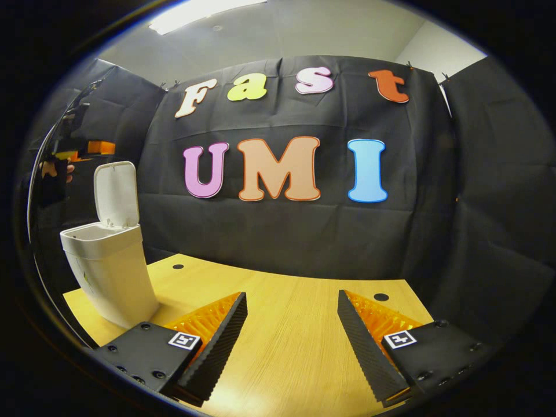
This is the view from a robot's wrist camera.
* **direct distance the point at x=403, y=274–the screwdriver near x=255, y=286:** no screwdriver in view
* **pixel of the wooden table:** x=293, y=347
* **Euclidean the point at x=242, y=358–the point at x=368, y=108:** 41.7 in
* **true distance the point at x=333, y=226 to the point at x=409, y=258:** 14.9 in
